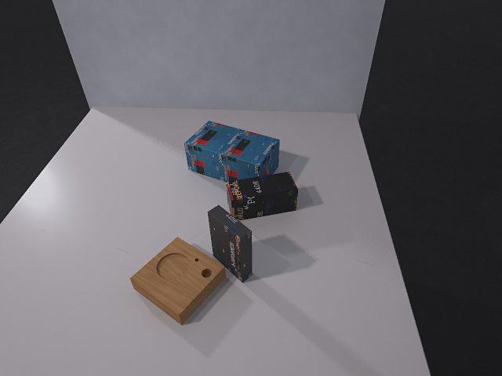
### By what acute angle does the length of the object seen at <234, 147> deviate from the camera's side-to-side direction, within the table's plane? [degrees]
Approximately 26°.

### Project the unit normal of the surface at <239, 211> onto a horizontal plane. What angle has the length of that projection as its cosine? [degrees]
Approximately 0°.

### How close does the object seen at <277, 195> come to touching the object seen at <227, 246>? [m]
Approximately 0.061 m.

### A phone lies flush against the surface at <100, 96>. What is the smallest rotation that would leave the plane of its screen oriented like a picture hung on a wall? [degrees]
Approximately 0°.

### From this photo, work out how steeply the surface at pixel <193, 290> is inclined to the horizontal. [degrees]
Approximately 0°.

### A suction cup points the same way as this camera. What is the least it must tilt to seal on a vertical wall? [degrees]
Approximately 42°.

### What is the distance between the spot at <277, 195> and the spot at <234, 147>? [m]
Approximately 0.136 m.

